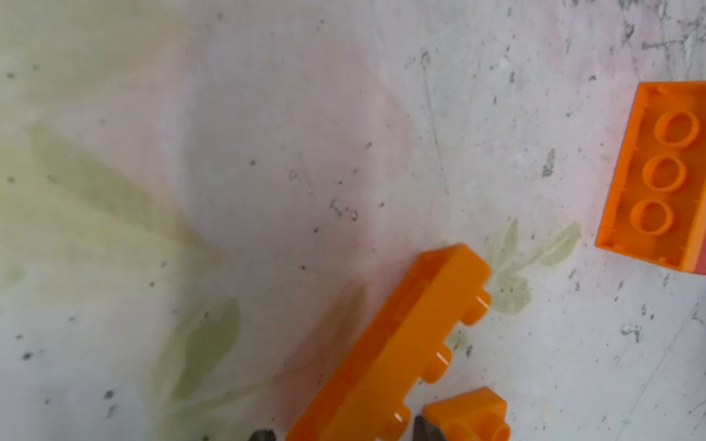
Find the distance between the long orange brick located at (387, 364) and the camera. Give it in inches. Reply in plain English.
About 3.8 inches from the camera.
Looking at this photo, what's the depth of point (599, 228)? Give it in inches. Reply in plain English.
Close to 7.0 inches.
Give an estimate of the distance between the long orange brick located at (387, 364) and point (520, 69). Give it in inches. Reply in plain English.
They're about 3.8 inches apart.
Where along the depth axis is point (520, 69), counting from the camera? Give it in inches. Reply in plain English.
The depth is 5.3 inches.
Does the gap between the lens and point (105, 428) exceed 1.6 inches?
Yes.
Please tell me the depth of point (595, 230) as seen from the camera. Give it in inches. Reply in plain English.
The camera is 7.0 inches from point (595, 230).
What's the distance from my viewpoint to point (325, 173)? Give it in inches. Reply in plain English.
About 4.2 inches.
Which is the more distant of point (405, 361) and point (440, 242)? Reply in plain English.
That's point (440, 242).
